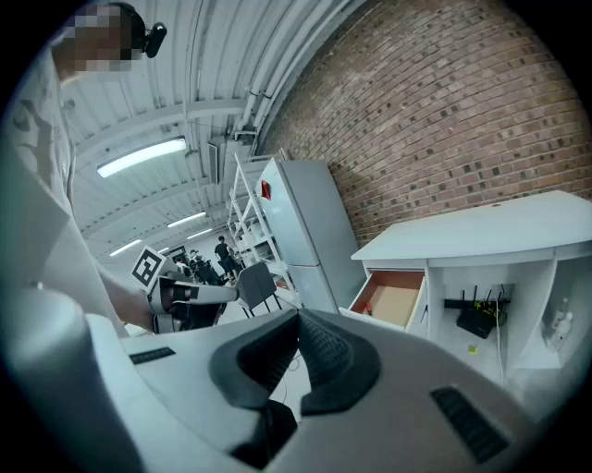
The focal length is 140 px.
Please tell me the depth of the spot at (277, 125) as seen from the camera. 1.64 m
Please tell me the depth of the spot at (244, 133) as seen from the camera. 1.69 m
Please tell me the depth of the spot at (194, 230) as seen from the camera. 4.14 m
